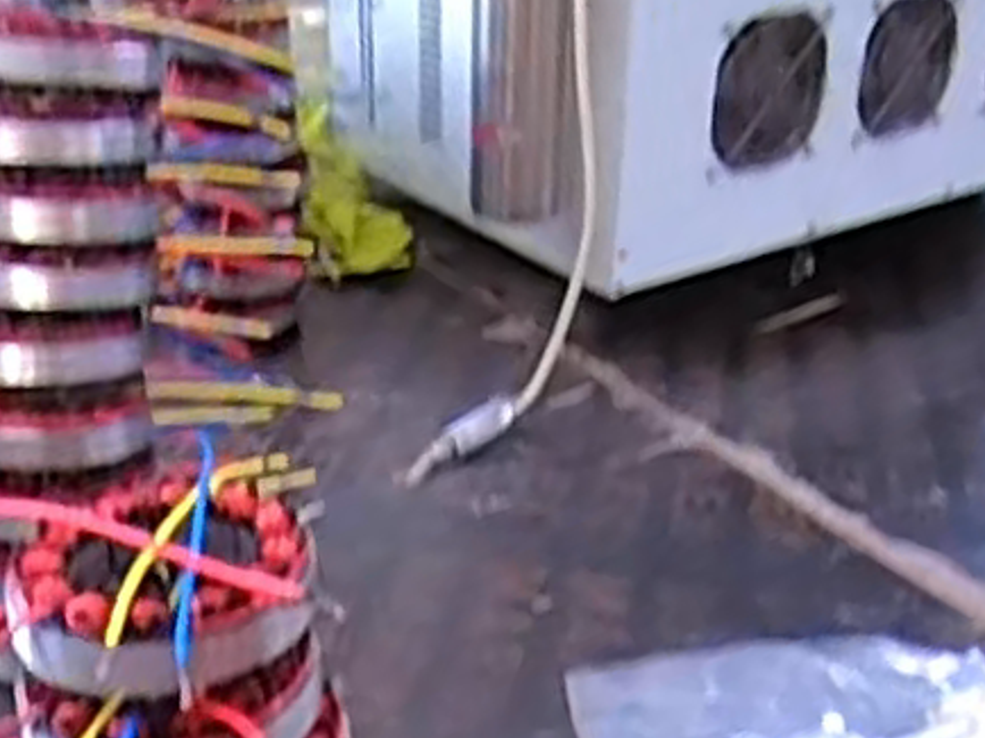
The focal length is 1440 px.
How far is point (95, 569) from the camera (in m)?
0.409
